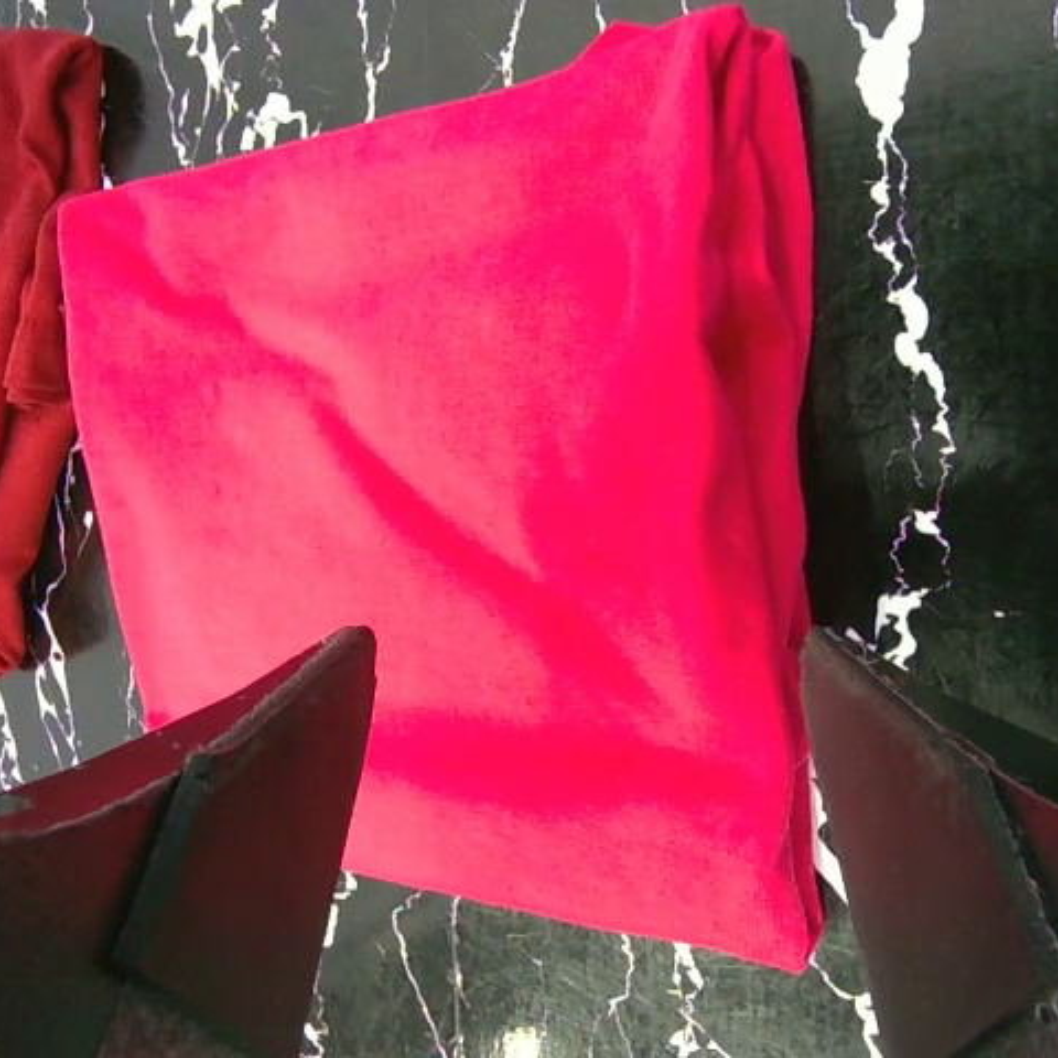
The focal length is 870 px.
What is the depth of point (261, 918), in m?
0.10
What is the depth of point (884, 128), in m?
0.18
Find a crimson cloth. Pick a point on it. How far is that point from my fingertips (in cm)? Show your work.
Where the fingertips would meet: at (584, 651), depth ≈ 14.9 cm
Crimson cloth: at (441, 375), depth ≈ 21.5 cm
Ahead = object depth - fingertip depth = 21.5 - 14.9 = 6.6 cm
Right of the fingertips ≈ -3.6 cm
Down from the fingertips ≈ -6.0 cm
Total distance = √(ahead² + right² + down²) = √(6.6² + (-3.6)² + (-6.0)²) = 9.6 cm
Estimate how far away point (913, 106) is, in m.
0.18
